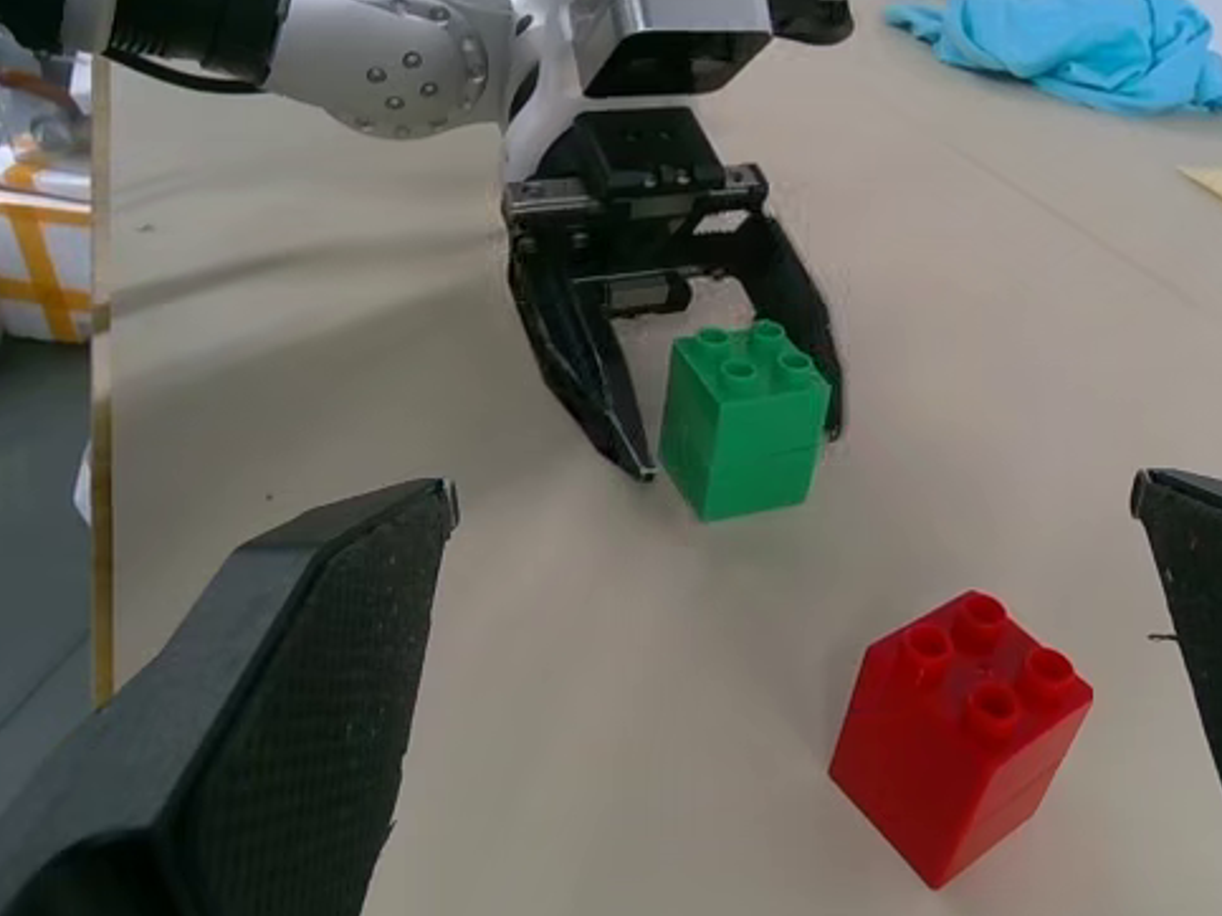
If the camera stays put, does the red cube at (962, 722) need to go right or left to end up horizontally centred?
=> Left
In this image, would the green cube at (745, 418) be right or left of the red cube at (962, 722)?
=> Left
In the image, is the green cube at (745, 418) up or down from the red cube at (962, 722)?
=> Up
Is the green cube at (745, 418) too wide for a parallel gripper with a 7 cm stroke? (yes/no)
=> No
